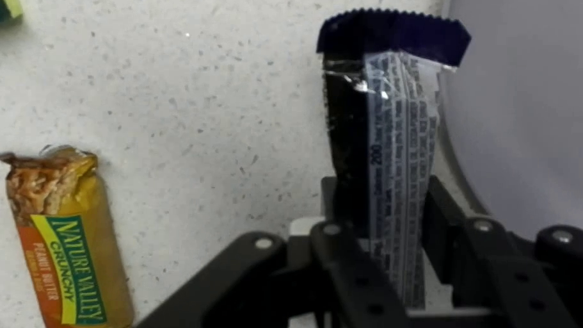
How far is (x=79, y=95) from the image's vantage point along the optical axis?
225mm

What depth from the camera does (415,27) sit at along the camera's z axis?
13.9cm

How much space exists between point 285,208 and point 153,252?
3.06 inches

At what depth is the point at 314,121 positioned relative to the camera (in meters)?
0.221

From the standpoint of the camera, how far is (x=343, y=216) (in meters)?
0.143

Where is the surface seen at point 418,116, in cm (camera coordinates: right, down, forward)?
(4.0, -1.5, 14.7)

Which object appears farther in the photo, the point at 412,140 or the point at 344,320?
the point at 412,140

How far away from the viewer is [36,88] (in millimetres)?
226

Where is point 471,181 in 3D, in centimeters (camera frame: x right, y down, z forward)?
(8.2, 0.8, 21.3)

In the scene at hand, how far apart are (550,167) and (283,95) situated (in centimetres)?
12.8

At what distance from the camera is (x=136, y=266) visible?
0.259m

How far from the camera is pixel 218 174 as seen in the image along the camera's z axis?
23.4cm

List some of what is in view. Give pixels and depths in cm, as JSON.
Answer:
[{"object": "grey plate", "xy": [560, 99], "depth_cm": 20.6}, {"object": "dark-wrapped bar", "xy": [394, 124], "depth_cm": 14.7}]

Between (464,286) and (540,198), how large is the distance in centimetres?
11.9

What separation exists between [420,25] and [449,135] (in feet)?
0.266

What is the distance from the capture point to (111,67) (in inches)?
8.63

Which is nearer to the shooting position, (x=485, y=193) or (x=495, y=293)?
(x=495, y=293)

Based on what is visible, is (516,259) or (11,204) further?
(11,204)
